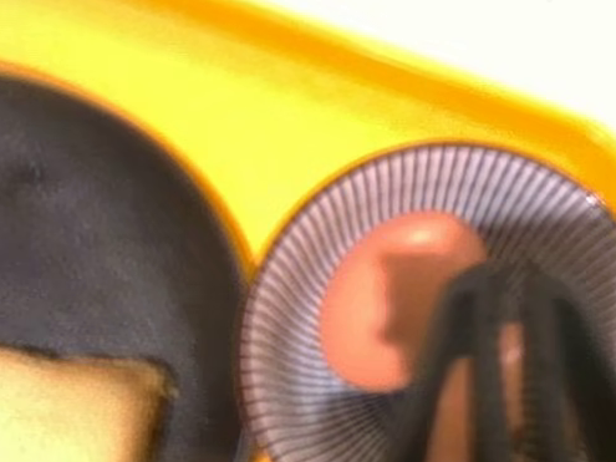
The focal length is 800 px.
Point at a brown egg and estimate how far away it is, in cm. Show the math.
Position in the image: (402, 264)
Edge pixels: (340, 376), (442, 213)
Apparent size = √((442 - 340)² + (376 - 213)²) = 192 px
Real size ≈ 5.3 cm
Depth = focal length · real size / apparent size = 800 · 5.3 / 192 = 22.1 cm
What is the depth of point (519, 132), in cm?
29.8
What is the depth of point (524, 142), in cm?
30.0
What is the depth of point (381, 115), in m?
0.296
